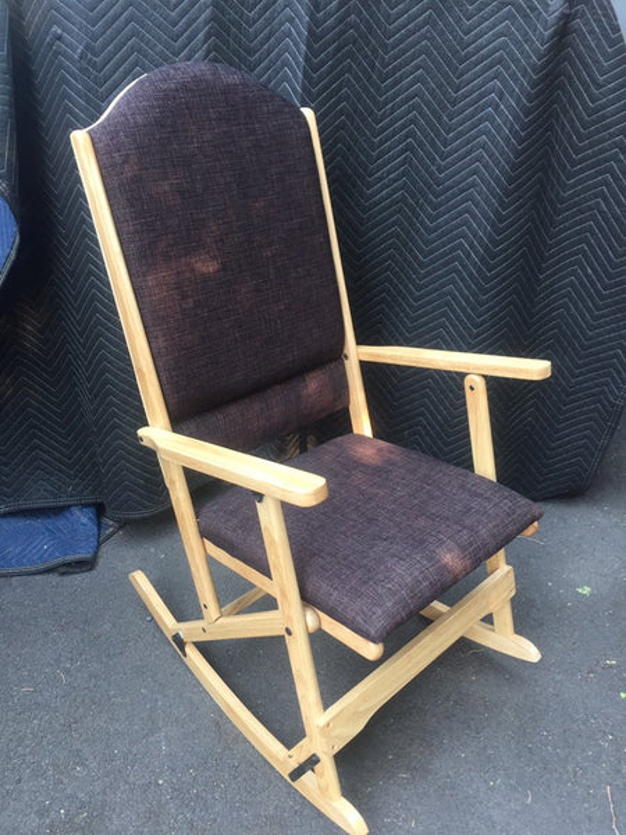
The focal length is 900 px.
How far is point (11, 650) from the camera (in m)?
1.80
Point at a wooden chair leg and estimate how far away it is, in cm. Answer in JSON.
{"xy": [297, 640], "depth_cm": 133.6}
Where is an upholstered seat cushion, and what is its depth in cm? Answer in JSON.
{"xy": [377, 532], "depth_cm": 139.2}
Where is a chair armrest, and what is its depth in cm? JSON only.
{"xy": [458, 362], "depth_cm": 153.0}
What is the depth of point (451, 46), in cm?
166.5
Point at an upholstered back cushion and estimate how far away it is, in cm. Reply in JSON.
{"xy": [224, 249], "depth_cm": 150.2}
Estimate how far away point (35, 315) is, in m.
1.88
